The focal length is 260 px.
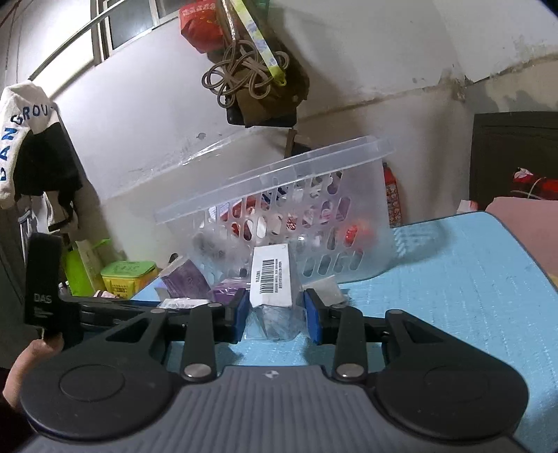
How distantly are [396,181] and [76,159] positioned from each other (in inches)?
59.64

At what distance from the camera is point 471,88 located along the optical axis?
2.512 feet

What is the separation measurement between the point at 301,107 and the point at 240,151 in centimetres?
29.2

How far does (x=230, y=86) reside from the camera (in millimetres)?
711

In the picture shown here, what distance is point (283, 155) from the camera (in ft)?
3.200

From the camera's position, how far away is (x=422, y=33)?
74.7 centimetres

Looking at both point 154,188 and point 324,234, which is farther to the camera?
point 154,188

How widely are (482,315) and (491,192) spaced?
0.970m

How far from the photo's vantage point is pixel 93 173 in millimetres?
1028

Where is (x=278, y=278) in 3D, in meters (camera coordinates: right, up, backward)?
(0.001, -0.025, -0.139)

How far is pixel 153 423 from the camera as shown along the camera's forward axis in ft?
0.119

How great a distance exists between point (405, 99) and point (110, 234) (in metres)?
1.489

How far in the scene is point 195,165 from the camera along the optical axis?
100.1cm

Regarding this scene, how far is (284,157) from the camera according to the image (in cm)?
97.6

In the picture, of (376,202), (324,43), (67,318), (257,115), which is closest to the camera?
(67,318)

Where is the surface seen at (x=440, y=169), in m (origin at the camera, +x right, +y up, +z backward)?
(0.714, 0.276, -0.935)

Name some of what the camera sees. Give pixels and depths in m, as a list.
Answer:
- wall (331, 64): 0.851 m

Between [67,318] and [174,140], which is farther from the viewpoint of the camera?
[174,140]
